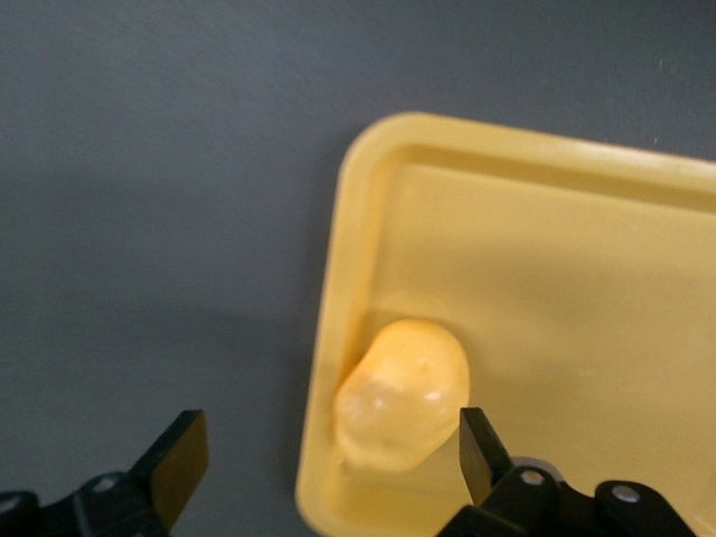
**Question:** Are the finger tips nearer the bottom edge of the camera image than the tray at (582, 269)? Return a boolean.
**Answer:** true

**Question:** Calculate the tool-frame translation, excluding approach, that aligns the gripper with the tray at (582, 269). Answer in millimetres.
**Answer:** right 138 / up 57

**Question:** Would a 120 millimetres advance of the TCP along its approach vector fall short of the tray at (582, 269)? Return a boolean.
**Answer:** false

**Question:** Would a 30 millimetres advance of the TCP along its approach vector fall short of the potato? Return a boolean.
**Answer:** true

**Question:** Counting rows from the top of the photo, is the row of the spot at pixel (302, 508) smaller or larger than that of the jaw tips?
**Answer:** larger

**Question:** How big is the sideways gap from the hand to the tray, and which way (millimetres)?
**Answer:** right 138

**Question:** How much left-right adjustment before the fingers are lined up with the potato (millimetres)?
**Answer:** right 32

